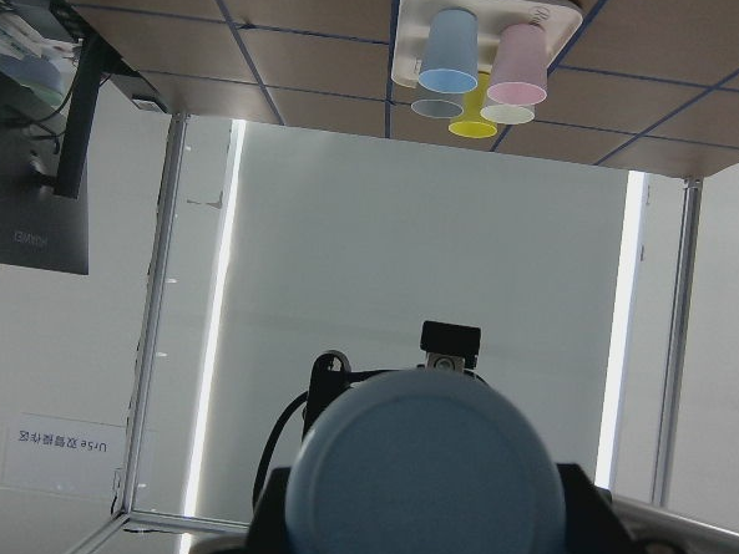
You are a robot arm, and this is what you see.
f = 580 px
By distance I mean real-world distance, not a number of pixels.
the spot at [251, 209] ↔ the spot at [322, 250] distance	1.1 ft.
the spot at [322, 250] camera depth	8.0 ft.
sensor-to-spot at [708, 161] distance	3.9 ft.
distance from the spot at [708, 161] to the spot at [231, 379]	6.2 ft.
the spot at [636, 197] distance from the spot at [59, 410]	8.4 ft.
